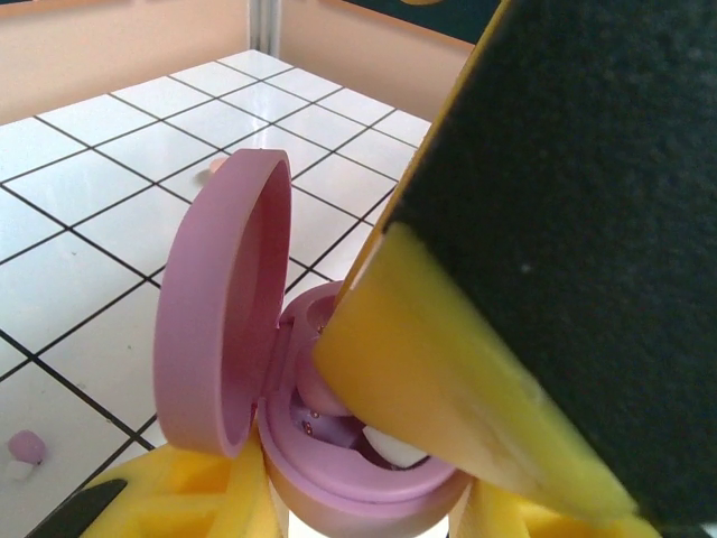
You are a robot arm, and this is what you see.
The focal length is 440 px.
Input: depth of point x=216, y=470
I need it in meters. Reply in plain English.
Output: Measured from the camera, point x=216, y=470 is 0.066 m away.
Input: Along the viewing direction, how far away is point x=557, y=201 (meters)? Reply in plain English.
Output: In camera coordinates, point x=557, y=201 has a depth of 0.029 m.
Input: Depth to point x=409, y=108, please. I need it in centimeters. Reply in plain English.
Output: Seen from the camera, point x=409, y=108 lies at a depth of 76.3 cm.
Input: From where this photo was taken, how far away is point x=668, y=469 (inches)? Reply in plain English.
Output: Along the camera's viewing axis, point x=668, y=469 is 1.3 in out.
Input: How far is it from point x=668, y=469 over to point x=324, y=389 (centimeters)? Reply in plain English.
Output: The segment joining point x=668, y=469 and point x=324, y=389 has a length of 4.7 cm.
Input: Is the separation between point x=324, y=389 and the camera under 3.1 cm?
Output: No.
